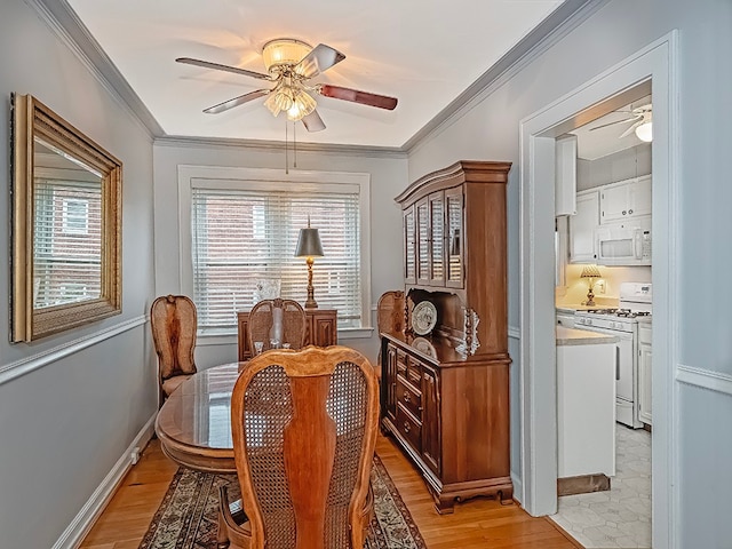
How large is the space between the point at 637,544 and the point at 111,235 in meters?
3.55

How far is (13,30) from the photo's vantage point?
192 cm

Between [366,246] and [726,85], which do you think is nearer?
[726,85]

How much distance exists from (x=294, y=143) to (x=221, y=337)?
2062 mm

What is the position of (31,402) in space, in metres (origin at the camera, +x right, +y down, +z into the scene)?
(-1.45, 0.55, 2.03)

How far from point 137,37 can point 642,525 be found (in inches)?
154

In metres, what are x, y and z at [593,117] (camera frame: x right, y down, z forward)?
(1.16, -0.80, 2.39)

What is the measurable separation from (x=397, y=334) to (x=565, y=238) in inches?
119

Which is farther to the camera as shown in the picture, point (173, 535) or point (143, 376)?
point (143, 376)

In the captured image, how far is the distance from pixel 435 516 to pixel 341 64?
280cm

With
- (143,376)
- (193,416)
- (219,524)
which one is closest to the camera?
(193,416)

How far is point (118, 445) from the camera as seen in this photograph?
3.18 meters

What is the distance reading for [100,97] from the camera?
297 cm

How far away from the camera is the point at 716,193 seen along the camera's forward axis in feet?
5.34

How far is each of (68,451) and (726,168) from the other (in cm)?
312

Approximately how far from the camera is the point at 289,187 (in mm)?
4812

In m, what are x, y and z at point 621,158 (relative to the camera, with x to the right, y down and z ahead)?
(2.76, -1.26, 5.07)

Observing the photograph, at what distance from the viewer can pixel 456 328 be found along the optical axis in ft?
11.8

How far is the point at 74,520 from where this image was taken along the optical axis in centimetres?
243

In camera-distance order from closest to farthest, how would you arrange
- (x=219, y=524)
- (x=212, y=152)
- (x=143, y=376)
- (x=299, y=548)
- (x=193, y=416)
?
(x=299, y=548), (x=193, y=416), (x=219, y=524), (x=143, y=376), (x=212, y=152)

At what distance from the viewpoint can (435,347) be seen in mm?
3295

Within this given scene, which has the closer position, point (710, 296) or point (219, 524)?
point (710, 296)

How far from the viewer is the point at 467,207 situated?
288 centimetres
